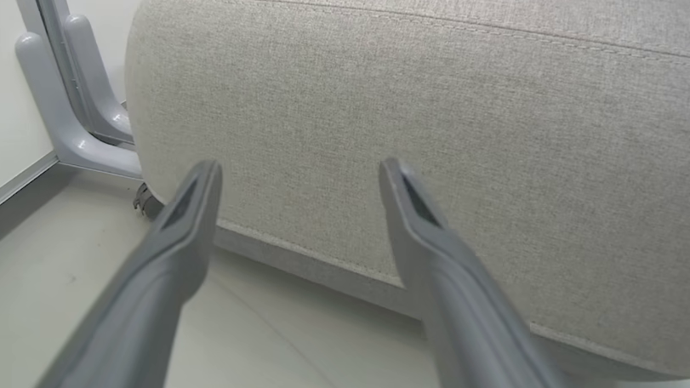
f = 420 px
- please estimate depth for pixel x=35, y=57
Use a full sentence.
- Pixel x=35, y=57 has a depth from the camera of 18.7in.
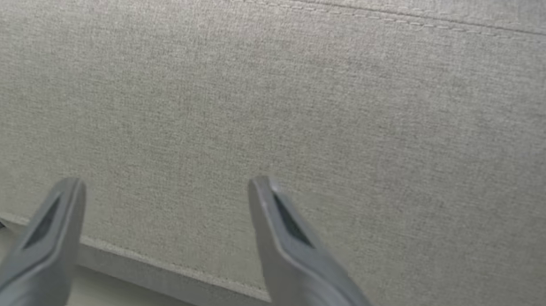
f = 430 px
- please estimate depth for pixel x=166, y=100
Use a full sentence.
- Pixel x=166, y=100 has a depth from the camera of 10.5in.
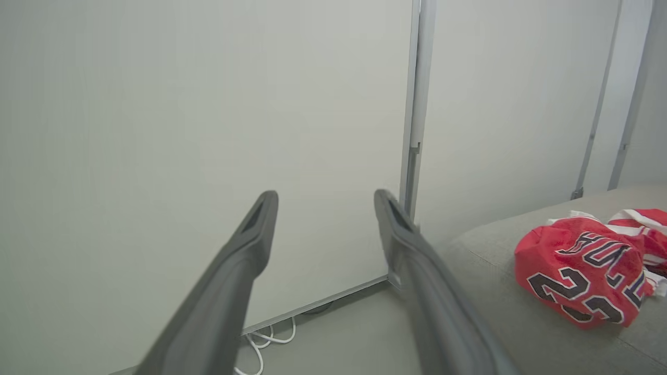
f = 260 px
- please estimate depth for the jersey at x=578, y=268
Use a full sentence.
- The jersey at x=578, y=268 has a depth from the camera of 12.5in.
